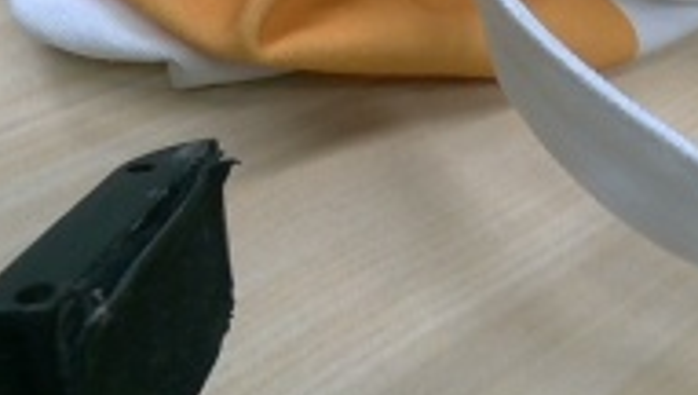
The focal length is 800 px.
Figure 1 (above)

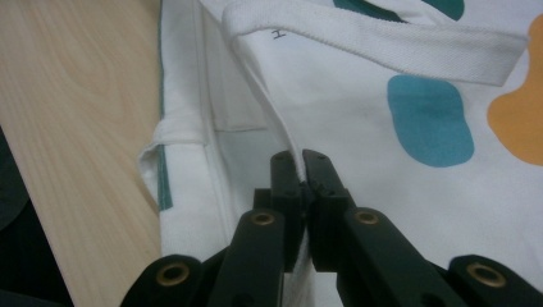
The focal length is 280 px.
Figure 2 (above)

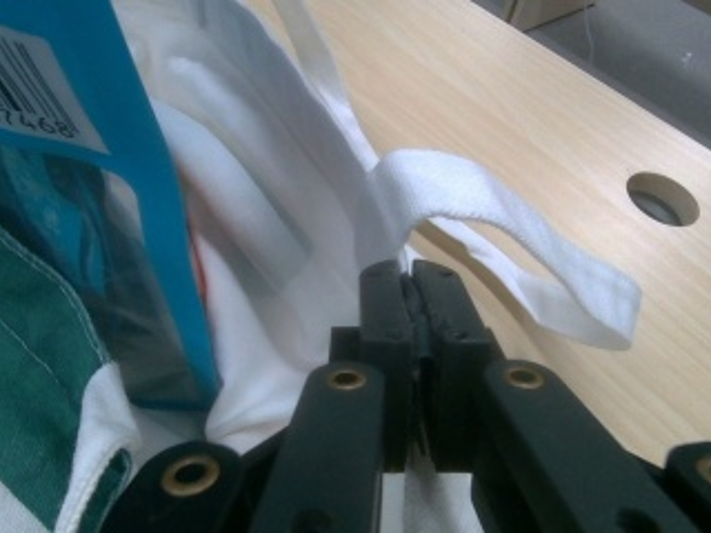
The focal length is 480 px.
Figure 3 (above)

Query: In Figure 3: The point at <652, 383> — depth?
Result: 23.9 cm.
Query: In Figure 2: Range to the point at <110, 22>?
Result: 23.0 cm.
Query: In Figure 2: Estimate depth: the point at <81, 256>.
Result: 14.8 cm.
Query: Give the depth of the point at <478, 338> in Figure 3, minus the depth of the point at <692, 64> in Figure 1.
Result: -12.3 cm.
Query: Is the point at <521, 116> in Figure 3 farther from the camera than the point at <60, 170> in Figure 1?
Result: Yep.
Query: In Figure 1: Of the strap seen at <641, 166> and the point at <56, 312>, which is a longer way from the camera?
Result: The strap seen at <641, 166>.
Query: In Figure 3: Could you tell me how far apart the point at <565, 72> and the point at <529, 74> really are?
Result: 3.3 cm.
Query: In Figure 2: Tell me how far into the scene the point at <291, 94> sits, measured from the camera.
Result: 20.0 cm.
